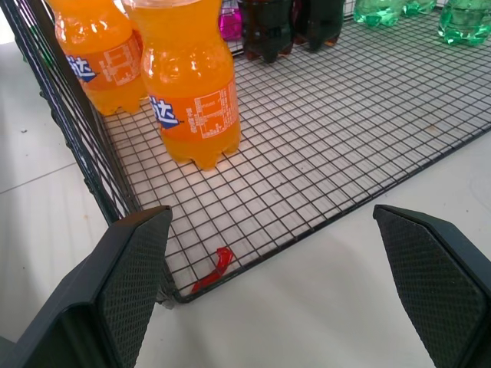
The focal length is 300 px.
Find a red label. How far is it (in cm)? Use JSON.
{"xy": [108, 69], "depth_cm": 26.2}
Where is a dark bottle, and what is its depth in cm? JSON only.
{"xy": [266, 18], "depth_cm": 31.4}
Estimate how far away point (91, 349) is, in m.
0.06
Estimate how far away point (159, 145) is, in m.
0.27
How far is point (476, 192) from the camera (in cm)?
20.2
